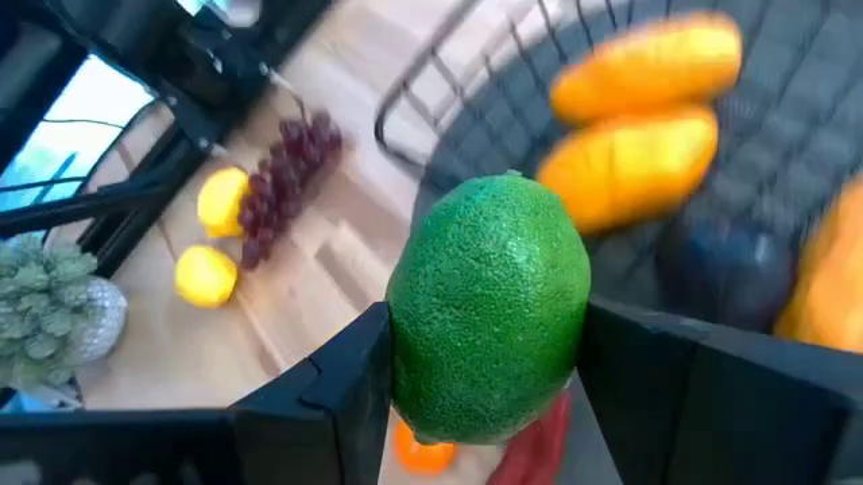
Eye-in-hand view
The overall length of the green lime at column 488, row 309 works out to 6.0 cm.
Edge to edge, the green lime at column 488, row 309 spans 4.3 cm.
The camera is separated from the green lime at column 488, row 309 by 8.8 cm.
